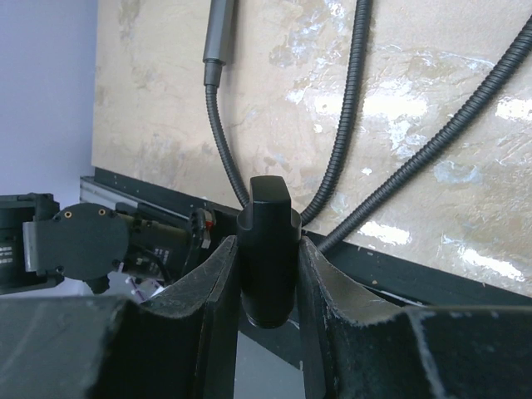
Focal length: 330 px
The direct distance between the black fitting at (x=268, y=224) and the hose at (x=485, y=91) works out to 21 cm.
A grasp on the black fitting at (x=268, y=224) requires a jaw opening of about 2 cm.
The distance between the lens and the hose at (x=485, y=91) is 23 cm.
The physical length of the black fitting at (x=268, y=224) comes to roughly 6 cm.
